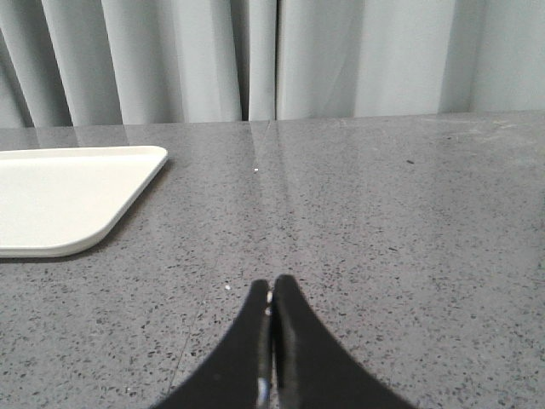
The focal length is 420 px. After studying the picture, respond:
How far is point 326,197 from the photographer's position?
37.9 cm

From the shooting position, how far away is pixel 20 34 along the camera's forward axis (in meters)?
0.623

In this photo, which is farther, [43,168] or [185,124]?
[185,124]

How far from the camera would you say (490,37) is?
595 millimetres

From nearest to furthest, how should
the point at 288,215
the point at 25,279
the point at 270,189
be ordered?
the point at 25,279 → the point at 288,215 → the point at 270,189

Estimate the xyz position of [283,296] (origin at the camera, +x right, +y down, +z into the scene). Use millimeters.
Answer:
(3, 24, 98)

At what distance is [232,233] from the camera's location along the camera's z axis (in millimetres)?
329

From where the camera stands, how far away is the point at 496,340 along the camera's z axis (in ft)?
0.705

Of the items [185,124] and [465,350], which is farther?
[185,124]

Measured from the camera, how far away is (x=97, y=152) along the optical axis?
0.500 meters

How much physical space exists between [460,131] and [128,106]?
1.563 ft

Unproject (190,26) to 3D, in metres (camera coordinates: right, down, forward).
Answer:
(-0.112, -0.237, 0.596)

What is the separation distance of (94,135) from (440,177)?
1.524 feet

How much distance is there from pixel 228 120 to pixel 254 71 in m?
0.084

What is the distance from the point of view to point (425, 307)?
0.788 ft

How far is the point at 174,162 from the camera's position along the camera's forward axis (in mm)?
487

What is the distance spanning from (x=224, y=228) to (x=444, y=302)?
169 millimetres

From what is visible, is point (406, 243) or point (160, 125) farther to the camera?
point (160, 125)

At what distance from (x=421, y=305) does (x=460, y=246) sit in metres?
0.074

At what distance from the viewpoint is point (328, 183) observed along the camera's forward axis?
1.333 feet

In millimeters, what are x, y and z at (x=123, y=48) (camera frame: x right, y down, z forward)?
(-212, -210, 611)

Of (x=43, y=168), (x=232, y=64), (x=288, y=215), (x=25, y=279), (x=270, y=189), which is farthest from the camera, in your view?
(x=232, y=64)

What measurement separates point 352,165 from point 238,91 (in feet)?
0.869
